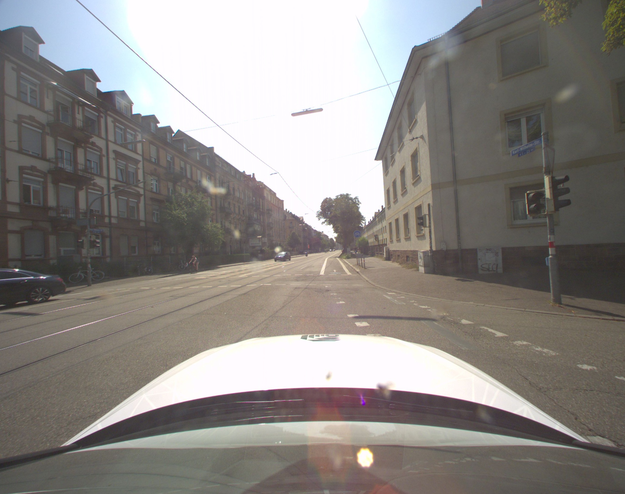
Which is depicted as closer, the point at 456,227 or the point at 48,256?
the point at 456,227

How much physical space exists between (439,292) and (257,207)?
57312 millimetres

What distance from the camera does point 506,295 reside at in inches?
263

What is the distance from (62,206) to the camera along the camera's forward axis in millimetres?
18617

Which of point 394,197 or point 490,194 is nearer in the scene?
point 490,194

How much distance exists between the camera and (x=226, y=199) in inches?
1722

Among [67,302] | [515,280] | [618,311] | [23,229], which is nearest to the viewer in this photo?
[618,311]

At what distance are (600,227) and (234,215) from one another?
48043mm

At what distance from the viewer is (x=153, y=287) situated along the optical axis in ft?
41.3

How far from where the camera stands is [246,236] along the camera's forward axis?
173 feet

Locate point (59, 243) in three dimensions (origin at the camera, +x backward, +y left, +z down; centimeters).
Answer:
(-1840, 2021, -13)

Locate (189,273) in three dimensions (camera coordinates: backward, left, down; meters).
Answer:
(-21.88, 11.96, 2.55)

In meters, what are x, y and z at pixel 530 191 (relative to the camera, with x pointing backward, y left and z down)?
(-5.85, -5.33, -1.33)

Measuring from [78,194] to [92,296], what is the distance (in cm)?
1517

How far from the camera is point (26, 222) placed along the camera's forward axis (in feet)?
53.6

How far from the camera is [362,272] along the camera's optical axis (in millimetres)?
14754

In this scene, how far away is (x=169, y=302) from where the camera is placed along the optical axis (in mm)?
8067

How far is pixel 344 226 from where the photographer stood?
127 feet

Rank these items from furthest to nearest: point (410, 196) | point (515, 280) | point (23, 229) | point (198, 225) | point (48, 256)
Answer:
point (198, 225), point (48, 256), point (23, 229), point (410, 196), point (515, 280)

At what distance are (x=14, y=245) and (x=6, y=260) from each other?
1077 mm

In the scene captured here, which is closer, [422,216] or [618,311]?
[618,311]

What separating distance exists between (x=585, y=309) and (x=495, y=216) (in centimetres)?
552

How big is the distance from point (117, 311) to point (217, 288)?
3.83 m
